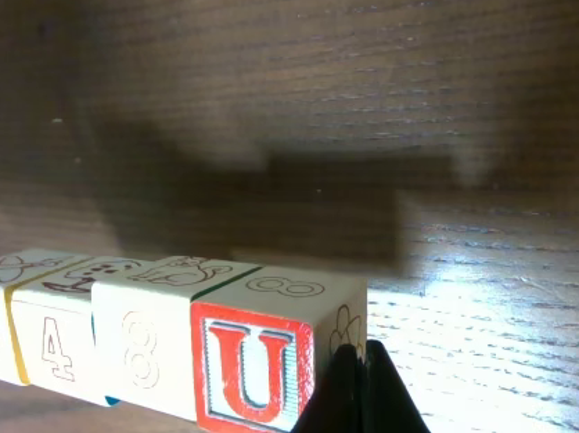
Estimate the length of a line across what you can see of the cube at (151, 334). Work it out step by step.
Actual size ≈ 3.8 cm
Edge pixels: (124, 401), (184, 256)
Apparent size = √((184 − 124)² + (401 − 256)²) = 157 px
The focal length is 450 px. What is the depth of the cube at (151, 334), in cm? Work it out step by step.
Depth = focal length × actual size ÷ apparent size = 450 × 3.8 ÷ 157 = 10.9 cm
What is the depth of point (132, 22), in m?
0.156
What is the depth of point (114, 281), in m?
0.106
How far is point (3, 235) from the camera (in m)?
0.204
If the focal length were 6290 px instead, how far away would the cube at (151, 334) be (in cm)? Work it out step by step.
Depth = focal length × actual size ÷ apparent size = 6290 × 3.8 ÷ 157 = 152.2 cm
